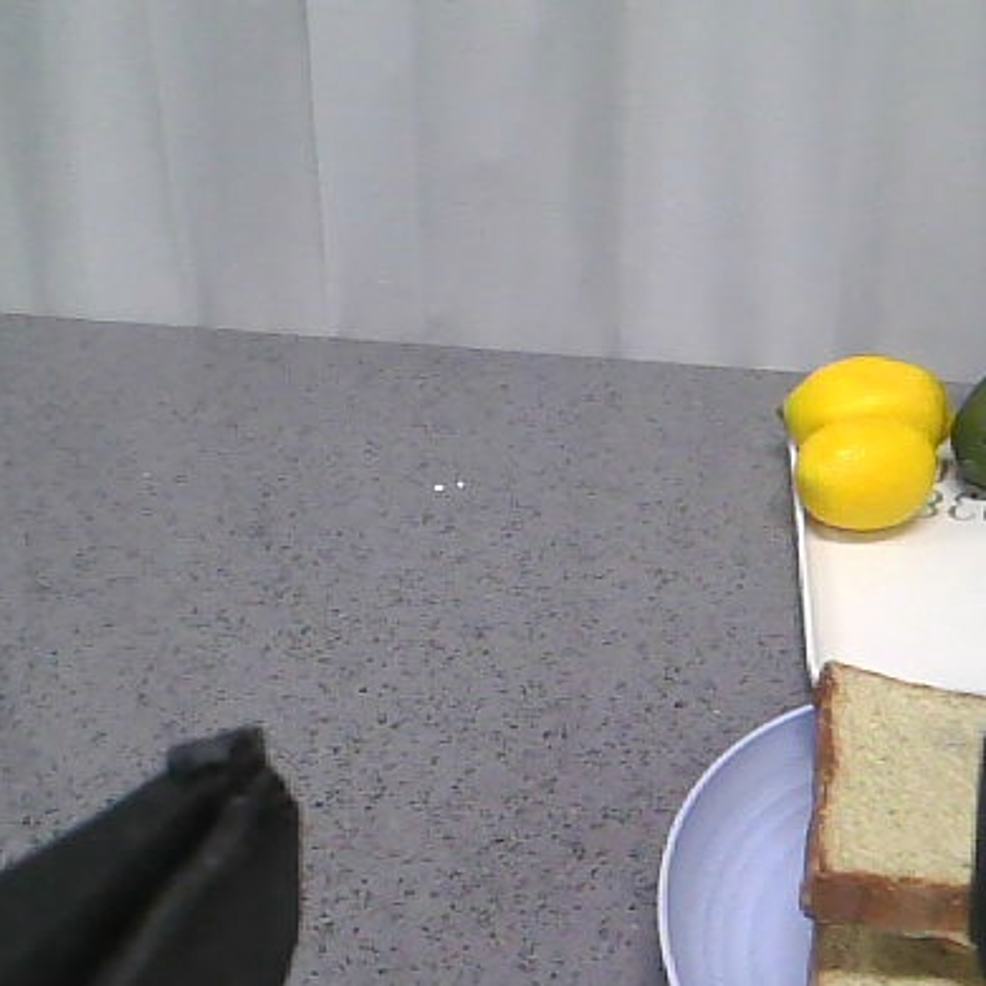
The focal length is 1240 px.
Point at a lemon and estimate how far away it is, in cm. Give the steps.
Pixel: (868, 468)
Edges: (795, 474), (936, 474)
Span in pixels = 936 − 795 = 141 px
Physical span ≈ 7.0 cm
Depth = focal length × physical span ÷ span in pixels = 1240 × 7.0 ÷ 141 = 61.6 cm
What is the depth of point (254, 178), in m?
0.740
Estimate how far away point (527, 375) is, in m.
0.773
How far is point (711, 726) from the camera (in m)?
0.497
